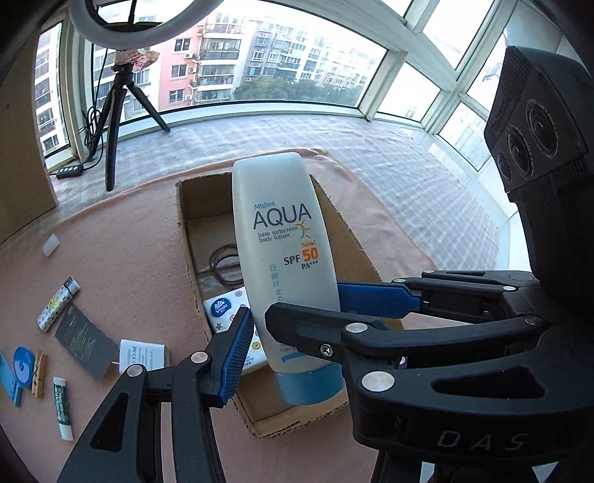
Input: Which is more close to camera, the surface at column 371, row 150 or the surface at column 389, row 293?
Output: the surface at column 389, row 293
Input: Which is more close to camera, the surface at column 353, row 291 or the surface at column 323, row 441?
Output: the surface at column 353, row 291
Input: Which is more close to camera, the surface at column 439, row 129 or the surface at column 344, row 197?
Output: the surface at column 344, row 197
Input: How far is the surface at column 353, row 291 located from the surface at column 371, row 150?
Output: 57.1 centimetres
